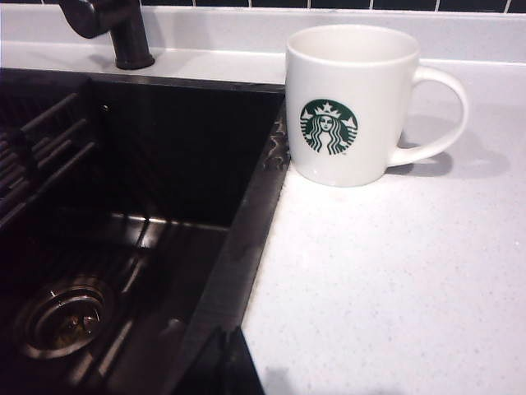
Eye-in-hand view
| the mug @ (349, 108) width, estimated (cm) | 11.4 |
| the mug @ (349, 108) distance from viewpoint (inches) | 9.1 |
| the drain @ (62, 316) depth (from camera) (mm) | 451 |
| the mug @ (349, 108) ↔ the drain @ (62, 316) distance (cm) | 42.0 |
